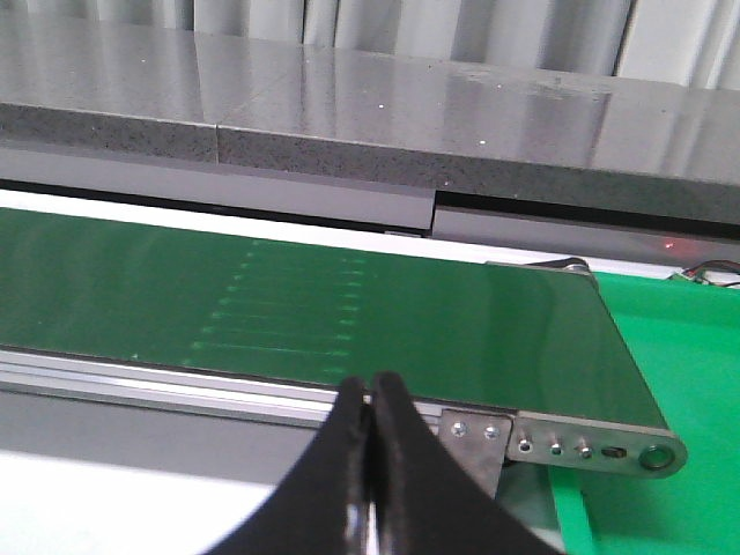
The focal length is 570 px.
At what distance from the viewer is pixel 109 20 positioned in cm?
106.0

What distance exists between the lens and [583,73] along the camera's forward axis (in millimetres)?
1071

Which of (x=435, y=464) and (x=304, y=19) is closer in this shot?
(x=435, y=464)

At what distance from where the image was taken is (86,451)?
0.32 m

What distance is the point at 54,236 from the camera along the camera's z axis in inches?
15.08

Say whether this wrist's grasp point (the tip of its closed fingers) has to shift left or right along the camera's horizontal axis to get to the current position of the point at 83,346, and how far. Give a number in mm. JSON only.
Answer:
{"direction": "left", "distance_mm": 144}

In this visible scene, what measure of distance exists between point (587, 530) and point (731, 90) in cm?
103.6

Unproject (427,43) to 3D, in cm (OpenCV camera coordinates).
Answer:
(11.4, -41.1, 106.5)

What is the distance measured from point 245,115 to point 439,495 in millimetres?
565

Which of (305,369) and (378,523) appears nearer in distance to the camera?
(378,523)

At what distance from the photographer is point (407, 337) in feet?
1.04

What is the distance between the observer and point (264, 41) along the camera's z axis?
102.6 centimetres

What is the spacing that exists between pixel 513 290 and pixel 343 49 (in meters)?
0.80

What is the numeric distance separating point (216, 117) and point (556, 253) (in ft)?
1.22

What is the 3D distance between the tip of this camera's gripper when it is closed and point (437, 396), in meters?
0.17

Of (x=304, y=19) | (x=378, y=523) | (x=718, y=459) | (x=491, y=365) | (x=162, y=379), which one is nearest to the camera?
(x=378, y=523)

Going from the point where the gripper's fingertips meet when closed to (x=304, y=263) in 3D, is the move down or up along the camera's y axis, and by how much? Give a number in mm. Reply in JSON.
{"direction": "up", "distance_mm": 33}

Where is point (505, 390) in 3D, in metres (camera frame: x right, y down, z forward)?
(0.069, 0.062, 0.283)

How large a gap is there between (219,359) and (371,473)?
0.21m

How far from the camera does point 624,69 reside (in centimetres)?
104.8

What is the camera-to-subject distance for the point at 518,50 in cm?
107.5

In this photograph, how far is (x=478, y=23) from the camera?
1.07m

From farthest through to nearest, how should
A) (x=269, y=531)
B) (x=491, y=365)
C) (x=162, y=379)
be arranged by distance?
1. (x=491, y=365)
2. (x=162, y=379)
3. (x=269, y=531)

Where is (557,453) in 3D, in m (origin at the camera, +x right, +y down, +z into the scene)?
(0.091, 0.090, 0.271)

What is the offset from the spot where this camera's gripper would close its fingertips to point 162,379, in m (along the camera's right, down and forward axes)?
(-0.103, 0.025, 0.163)

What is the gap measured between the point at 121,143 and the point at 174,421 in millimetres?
330

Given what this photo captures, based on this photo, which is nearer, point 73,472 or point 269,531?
point 269,531
